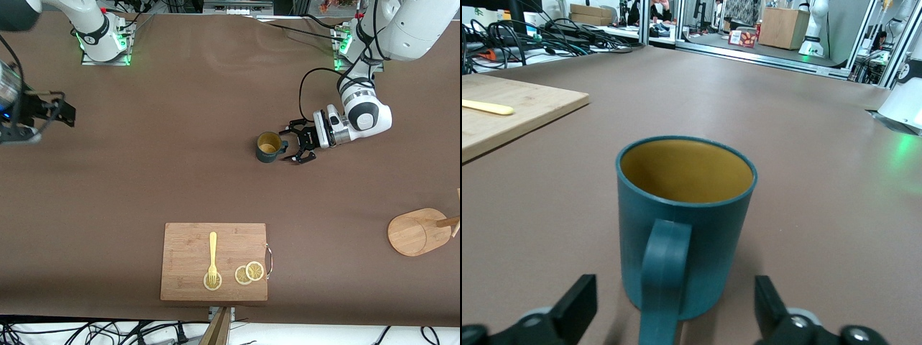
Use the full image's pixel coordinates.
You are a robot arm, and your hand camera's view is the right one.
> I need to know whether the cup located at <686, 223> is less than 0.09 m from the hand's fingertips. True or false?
true
